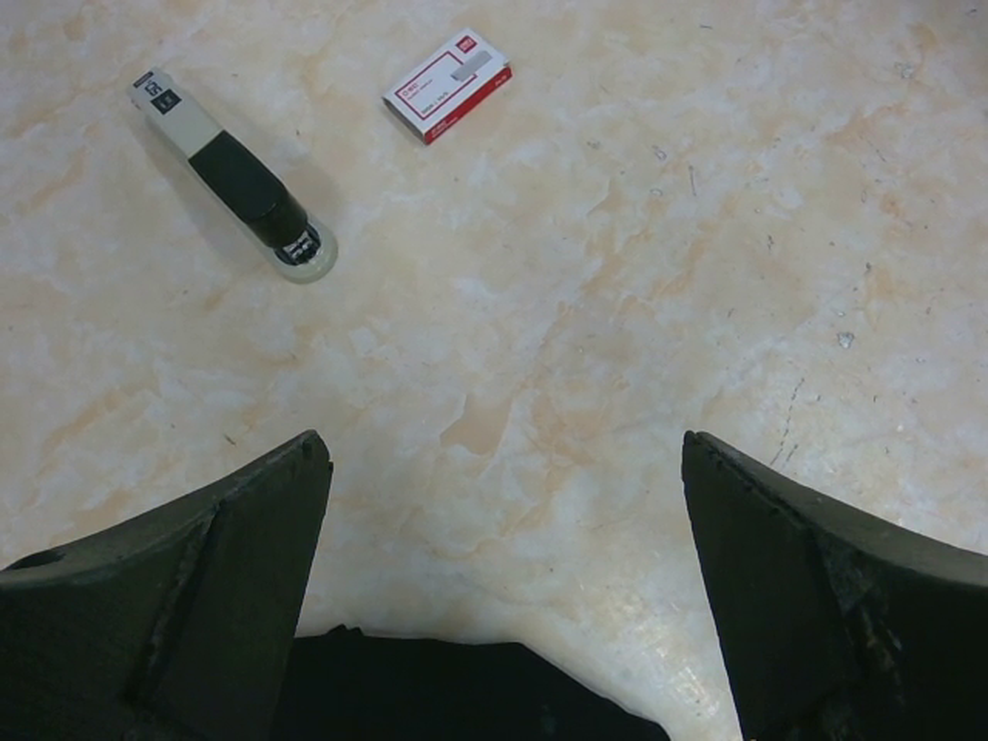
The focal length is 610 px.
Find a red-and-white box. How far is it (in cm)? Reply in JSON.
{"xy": [443, 88], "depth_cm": 35.0}
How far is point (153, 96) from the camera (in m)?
0.328
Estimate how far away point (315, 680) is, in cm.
27.7
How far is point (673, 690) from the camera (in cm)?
28.8
